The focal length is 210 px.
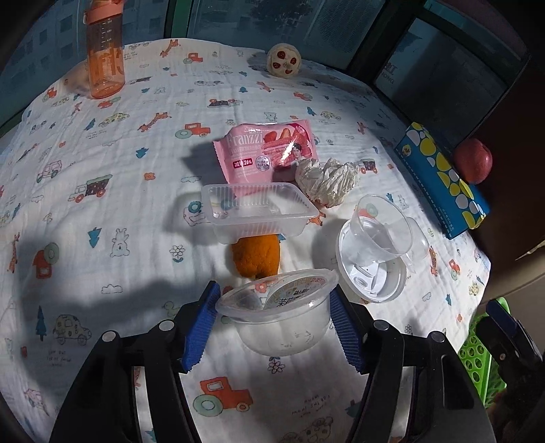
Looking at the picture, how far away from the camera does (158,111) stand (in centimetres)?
23.4

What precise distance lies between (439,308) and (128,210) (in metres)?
0.384

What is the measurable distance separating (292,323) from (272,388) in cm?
8.6

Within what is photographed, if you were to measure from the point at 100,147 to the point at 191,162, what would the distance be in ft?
0.442

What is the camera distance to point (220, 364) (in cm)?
12.9

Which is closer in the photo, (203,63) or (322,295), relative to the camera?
(322,295)

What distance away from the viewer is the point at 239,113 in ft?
0.888

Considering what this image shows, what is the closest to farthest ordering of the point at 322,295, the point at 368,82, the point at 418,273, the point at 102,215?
the point at 322,295, the point at 102,215, the point at 418,273, the point at 368,82

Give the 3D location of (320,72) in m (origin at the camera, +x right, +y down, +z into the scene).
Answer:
(0.130, -0.434, 0.441)

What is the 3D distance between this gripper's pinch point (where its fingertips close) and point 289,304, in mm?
41

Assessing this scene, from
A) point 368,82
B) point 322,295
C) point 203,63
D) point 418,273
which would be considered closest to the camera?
point 322,295

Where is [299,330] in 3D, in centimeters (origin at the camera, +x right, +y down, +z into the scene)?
(1.3, 4.8, 9.4)

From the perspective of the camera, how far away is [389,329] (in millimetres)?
69

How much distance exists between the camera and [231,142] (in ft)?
0.597

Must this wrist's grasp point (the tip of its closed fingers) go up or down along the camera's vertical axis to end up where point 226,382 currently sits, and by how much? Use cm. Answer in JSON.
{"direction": "down", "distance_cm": 7.6}

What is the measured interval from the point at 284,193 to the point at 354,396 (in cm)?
20.7

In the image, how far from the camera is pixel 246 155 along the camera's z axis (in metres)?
0.192

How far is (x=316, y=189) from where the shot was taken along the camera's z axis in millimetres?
193

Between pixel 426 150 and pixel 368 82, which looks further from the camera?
pixel 368 82

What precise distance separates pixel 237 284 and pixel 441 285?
0.282 meters

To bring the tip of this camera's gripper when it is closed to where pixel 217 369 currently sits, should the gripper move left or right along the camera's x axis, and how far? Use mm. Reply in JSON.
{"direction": "left", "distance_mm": 40}

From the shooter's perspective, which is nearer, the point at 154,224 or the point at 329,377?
the point at 329,377

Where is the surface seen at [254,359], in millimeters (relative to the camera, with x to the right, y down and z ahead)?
(-13, 96, 138)

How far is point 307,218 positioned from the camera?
0.166 metres

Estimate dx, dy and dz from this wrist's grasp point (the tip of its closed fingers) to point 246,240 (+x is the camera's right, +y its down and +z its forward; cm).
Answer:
(-2.0, -2.8, 3.5)

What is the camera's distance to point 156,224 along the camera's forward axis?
165 millimetres
